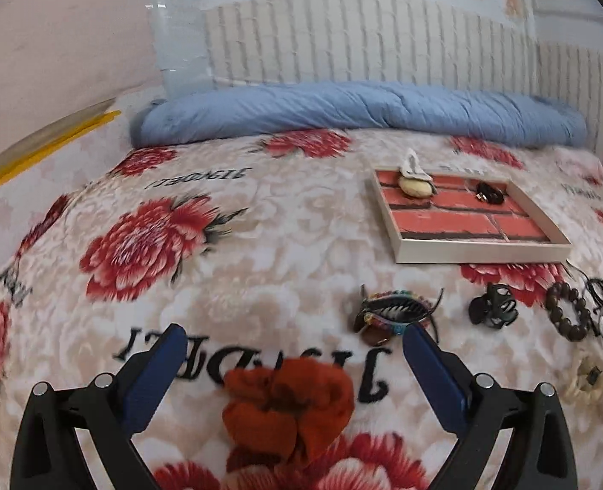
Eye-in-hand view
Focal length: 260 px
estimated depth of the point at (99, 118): 0.630m
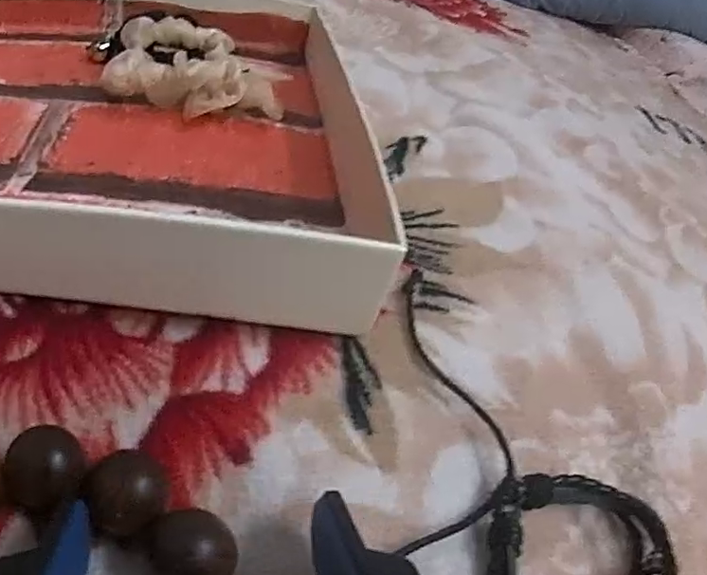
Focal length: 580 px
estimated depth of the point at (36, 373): 0.135m
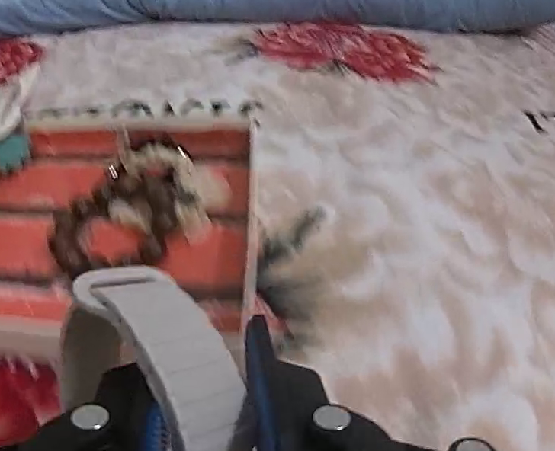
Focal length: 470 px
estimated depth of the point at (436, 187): 0.374m
